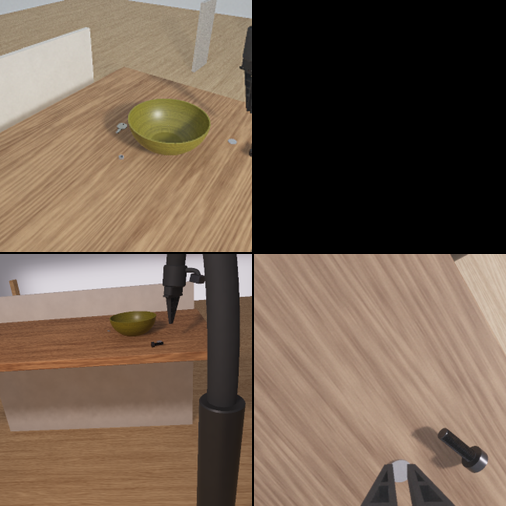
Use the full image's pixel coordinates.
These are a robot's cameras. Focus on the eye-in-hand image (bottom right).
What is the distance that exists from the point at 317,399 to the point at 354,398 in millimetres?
26

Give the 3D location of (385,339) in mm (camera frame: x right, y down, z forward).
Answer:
(4, -28, 191)

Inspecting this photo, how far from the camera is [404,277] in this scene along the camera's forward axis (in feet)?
0.602

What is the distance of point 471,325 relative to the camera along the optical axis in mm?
196

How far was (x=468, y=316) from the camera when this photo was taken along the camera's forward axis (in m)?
0.195

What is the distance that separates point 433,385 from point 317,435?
0.305 feet

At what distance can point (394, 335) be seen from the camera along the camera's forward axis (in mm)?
191

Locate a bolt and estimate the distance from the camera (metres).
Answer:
(470, 455), 0.204 metres

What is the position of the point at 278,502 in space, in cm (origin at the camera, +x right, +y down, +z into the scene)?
(-7.8, 9.4, 20.7)

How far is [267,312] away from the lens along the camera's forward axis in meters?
0.177

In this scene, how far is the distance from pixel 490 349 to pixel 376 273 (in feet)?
0.325

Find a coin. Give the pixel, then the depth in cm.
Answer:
(399,470), 21.2 cm

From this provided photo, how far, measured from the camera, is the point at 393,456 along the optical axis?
0.693ft

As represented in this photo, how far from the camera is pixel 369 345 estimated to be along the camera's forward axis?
0.190 metres

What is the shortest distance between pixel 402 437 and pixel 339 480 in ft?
0.191

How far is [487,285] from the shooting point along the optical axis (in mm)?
982
